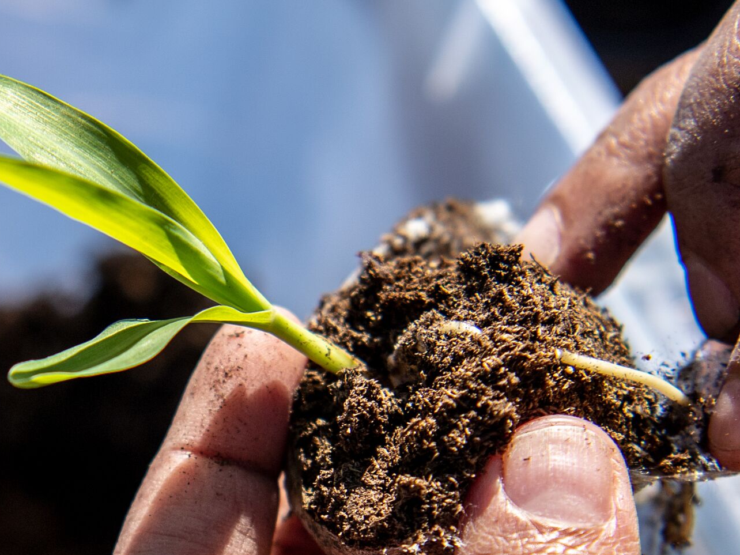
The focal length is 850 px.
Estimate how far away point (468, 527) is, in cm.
9.9
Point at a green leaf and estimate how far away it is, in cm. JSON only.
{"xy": [103, 215], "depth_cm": 8.6}
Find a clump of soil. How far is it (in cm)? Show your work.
Position in the image: (448, 393)
Endpoints: (289, 490), (596, 307)
Apparent size = √((596 - 289)² + (490 - 307)²) = 357 px
Real size ≈ 4.4 cm
Distance = focal length × real size / apparent size = 850 × 4.4 / 357 = 10.5 cm
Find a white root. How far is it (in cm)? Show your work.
Position in the image: (623, 374)
Endpoints: (556, 352), (690, 400)
Apparent size = √((690 - 556)² + (400 - 352)²) = 142 px
Real size ≈ 1.7 cm
Distance = focal length × real size / apparent size = 850 × 1.7 / 142 = 10.2 cm
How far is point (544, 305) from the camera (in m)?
0.104
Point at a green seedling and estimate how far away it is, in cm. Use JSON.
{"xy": [116, 211], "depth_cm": 8.6}
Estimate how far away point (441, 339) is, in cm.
10.3
